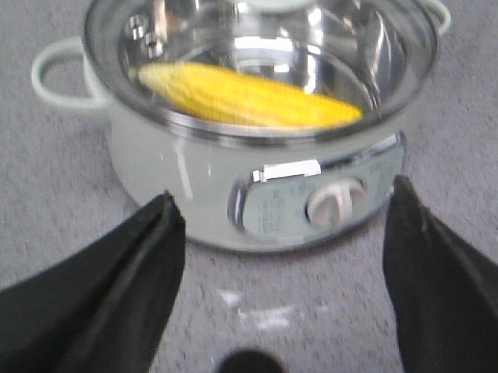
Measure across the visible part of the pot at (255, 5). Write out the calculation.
Physical size ~ 22.5 cm
Edge pixels: (87, 15), (403, 157)
Apparent size = sqrt((403 - 87)**2 + (157 - 15)**2) = 346 px
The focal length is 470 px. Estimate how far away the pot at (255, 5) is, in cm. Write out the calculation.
Distance = focal length * physical size / apparent size = 470 * 22.5 / 346 = 30.6 cm
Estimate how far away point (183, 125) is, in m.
0.25
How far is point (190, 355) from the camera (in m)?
0.30
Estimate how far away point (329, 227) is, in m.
0.30
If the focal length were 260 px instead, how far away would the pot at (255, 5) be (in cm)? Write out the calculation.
Distance = focal length * physical size / apparent size = 260 * 22.5 / 346 = 16.9 cm
